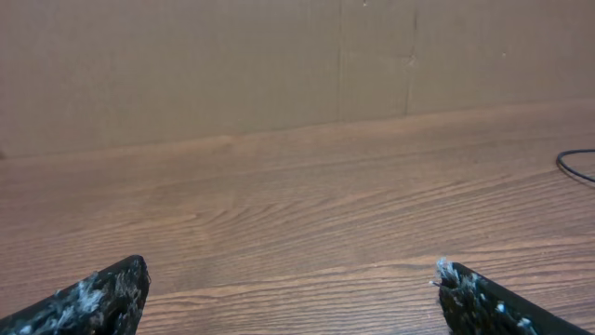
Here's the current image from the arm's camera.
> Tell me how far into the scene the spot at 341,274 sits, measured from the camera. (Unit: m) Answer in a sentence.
From where the picture was taken, the spot at 341,274 is about 0.296m away.
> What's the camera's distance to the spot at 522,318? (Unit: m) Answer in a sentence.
From the lens, the spot at 522,318 is about 0.063m away.
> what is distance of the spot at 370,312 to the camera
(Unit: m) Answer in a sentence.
The spot at 370,312 is at a depth of 0.260m.
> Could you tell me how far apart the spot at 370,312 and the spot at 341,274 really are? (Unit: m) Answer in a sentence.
The real-world distance between the spot at 370,312 and the spot at 341,274 is approximately 0.046m.
